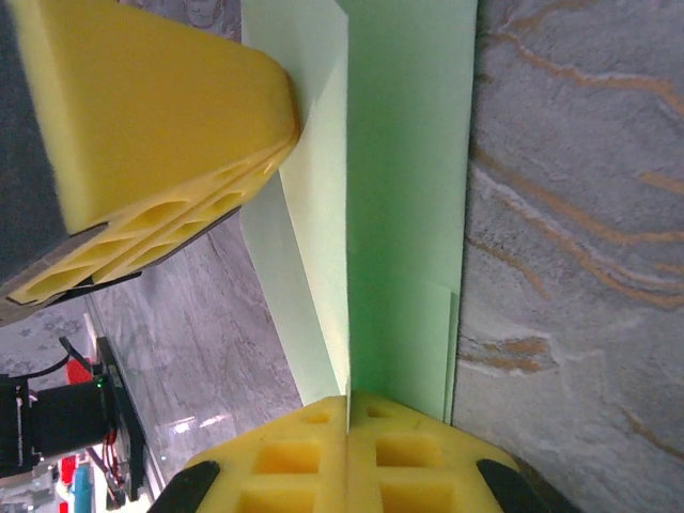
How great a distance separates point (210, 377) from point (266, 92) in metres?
0.156

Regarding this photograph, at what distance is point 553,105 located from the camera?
0.201 feet

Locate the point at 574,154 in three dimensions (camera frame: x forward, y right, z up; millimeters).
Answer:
(59, 33, 15)

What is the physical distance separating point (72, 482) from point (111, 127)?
2.879 ft

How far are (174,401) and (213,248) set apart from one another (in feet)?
0.403

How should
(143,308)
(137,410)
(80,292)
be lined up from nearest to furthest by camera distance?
(80,292)
(143,308)
(137,410)

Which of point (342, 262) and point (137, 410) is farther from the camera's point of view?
point (137, 410)

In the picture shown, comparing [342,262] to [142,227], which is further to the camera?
[342,262]

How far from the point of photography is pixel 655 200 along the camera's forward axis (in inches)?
2.05

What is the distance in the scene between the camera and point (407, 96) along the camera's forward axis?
0.260 ft

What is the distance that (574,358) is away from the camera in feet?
0.200

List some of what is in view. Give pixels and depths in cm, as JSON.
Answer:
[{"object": "paper", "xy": [406, 214], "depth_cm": 8.3}]

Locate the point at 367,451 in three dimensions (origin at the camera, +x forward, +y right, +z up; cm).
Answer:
(6.7, 0.4, -3.1)

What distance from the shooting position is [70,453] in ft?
1.259

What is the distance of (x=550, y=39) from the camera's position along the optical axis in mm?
61

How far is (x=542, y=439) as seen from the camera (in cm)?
6.6

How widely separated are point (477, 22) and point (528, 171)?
28 millimetres

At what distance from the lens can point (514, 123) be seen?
0.066 meters
